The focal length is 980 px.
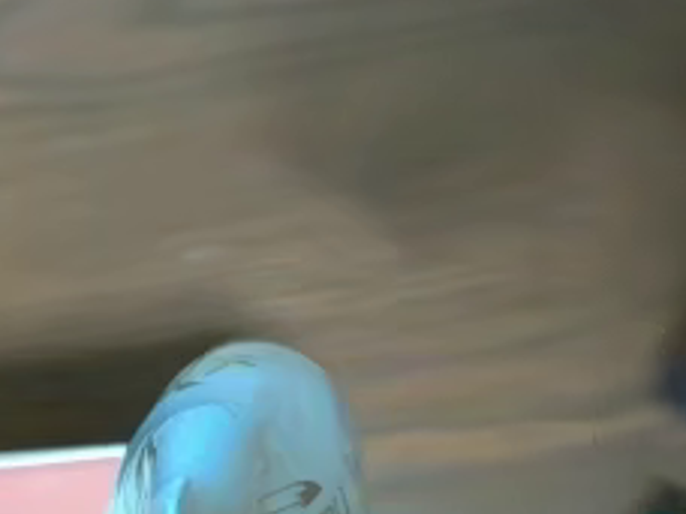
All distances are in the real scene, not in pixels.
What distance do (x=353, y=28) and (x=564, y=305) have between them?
16.0 cm

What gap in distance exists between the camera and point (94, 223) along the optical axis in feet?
1.516

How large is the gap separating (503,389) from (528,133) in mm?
114

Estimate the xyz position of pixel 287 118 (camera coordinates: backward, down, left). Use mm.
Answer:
(-464, -64, 28)

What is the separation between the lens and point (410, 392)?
16.92 inches

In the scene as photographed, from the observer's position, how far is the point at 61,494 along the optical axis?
0.433m

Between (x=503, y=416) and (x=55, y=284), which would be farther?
(x=55, y=284)

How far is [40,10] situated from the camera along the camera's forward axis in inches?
19.33

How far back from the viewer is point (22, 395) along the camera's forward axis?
0.446 m

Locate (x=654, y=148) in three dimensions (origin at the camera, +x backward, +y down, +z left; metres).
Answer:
(-0.444, -0.045, -0.130)

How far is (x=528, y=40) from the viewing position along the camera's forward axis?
1.513 feet

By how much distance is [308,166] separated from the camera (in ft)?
1.503

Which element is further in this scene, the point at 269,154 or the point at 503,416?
the point at 269,154

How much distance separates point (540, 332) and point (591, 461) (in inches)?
2.25

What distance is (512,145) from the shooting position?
17.76 inches

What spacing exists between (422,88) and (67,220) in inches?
7.03

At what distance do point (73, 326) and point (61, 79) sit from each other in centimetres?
12.6

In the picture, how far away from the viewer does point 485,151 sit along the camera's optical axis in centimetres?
45.1

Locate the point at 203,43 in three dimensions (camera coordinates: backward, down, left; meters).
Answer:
(-0.477, -0.104, 0.070)
